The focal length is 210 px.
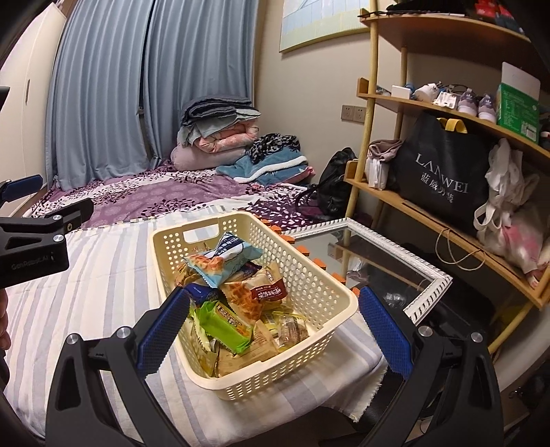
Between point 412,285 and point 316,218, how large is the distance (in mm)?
509

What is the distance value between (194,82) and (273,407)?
2.010m

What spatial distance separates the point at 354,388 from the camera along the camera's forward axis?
0.236 meters

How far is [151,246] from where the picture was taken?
0.929 ft

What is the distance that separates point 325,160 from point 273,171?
12.47 inches

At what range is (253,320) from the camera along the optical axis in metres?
0.273

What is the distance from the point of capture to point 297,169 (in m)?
1.286

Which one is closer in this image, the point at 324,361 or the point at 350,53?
the point at 324,361

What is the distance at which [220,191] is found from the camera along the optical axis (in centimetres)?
108.8

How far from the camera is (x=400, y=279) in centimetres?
41.7

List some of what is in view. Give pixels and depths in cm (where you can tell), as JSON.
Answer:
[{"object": "light blue pack", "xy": [223, 256], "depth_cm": 28.1}, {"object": "black backpack", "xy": [337, 185], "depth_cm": 83.4}, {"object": "green pack", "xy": [223, 325], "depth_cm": 21.0}, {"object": "brown waffle pack", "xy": [262, 295], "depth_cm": 27.8}, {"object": "white-framed mirror", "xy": [377, 264]}, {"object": "black bag", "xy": [443, 179], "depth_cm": 39.4}]

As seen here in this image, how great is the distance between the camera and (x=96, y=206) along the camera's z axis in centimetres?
83.5

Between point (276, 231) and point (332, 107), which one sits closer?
point (276, 231)

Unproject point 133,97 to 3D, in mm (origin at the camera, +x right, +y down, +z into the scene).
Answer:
(-1036, -947, 1071)

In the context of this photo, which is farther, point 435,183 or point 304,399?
point 435,183

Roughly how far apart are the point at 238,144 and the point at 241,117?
199mm

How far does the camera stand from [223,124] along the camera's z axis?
129.1 cm

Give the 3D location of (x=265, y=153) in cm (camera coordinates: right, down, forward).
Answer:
(-6.0, -47.2, 130.8)
